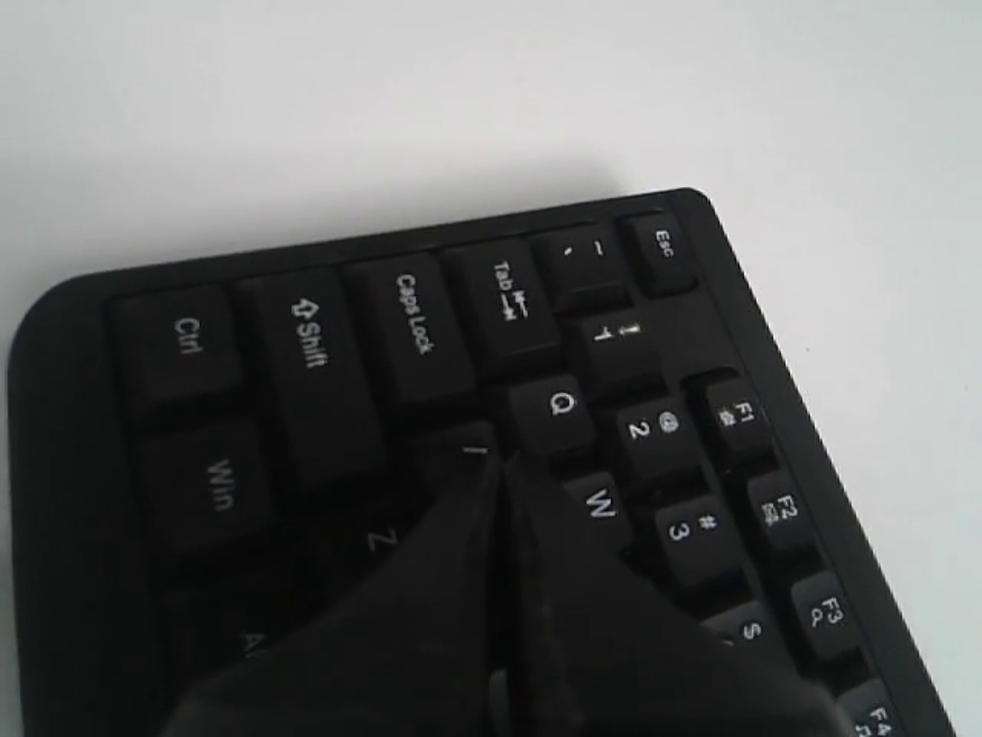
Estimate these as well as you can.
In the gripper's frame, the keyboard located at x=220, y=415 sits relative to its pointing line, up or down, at 2.0 cm up.
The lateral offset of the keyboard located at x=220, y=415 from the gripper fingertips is 4.4 cm left.
